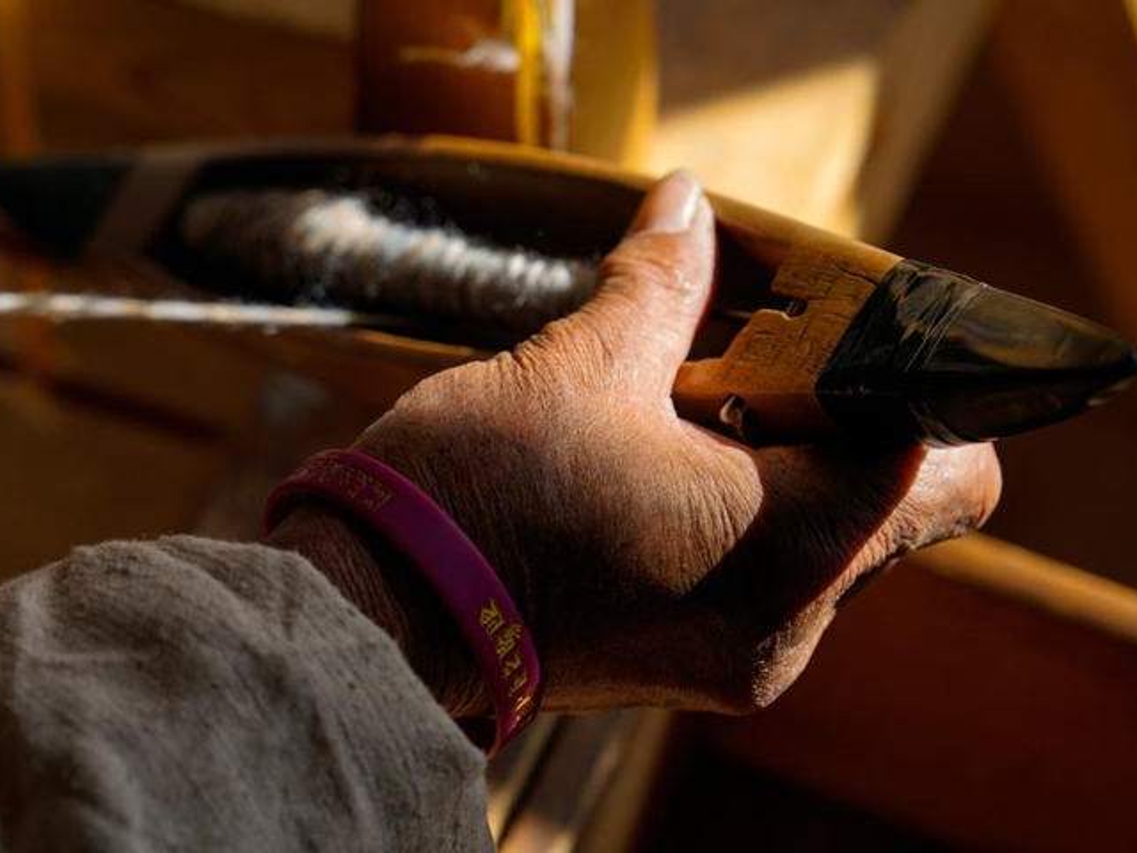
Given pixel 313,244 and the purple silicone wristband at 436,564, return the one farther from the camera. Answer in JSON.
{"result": "pixel 313,244"}

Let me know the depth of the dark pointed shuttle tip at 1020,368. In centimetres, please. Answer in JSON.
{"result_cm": 39.7}

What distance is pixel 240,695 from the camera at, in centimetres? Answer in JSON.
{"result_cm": 37.8}

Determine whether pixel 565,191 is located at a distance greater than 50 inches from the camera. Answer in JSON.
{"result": false}

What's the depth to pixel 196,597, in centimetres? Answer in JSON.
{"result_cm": 38.5}

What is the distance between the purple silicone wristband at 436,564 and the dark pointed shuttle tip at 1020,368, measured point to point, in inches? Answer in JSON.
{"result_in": 4.9}

